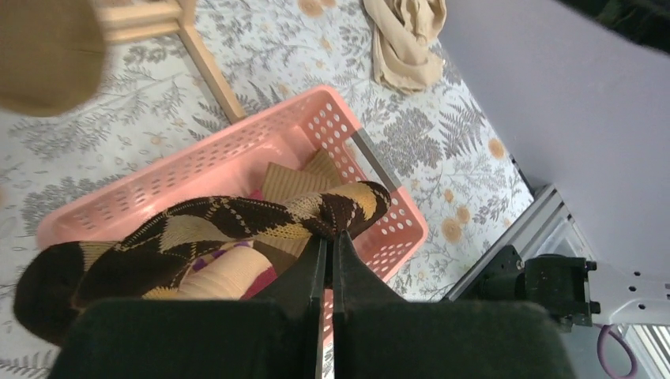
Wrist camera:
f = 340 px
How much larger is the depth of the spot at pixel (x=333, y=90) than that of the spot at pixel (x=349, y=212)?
244 millimetres
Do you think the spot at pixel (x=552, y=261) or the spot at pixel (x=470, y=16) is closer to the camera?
the spot at pixel (x=552, y=261)
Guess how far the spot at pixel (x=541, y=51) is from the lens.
596 millimetres
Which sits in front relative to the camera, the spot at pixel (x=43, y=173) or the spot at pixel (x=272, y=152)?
the spot at pixel (x=43, y=173)
